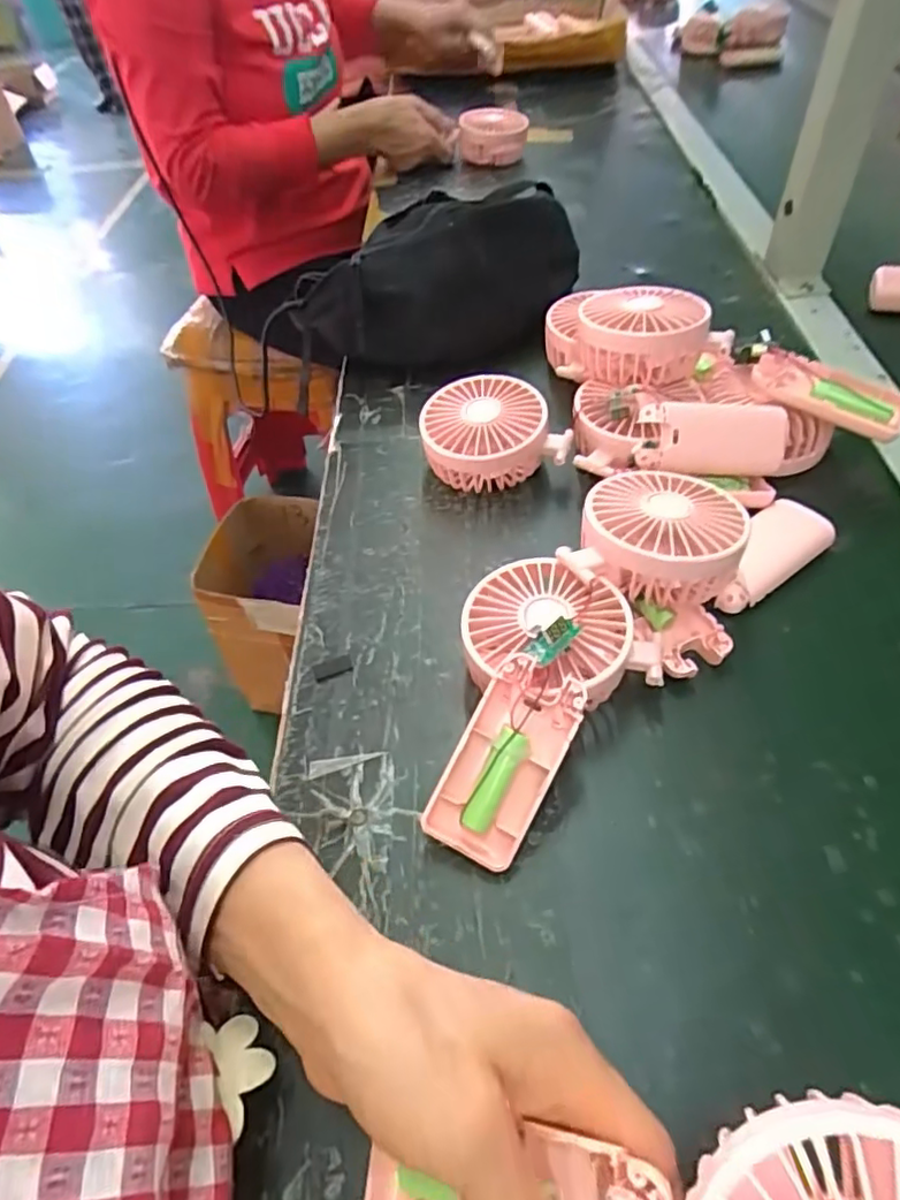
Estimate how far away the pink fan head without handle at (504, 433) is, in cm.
48.8
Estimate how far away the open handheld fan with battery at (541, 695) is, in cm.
34.2
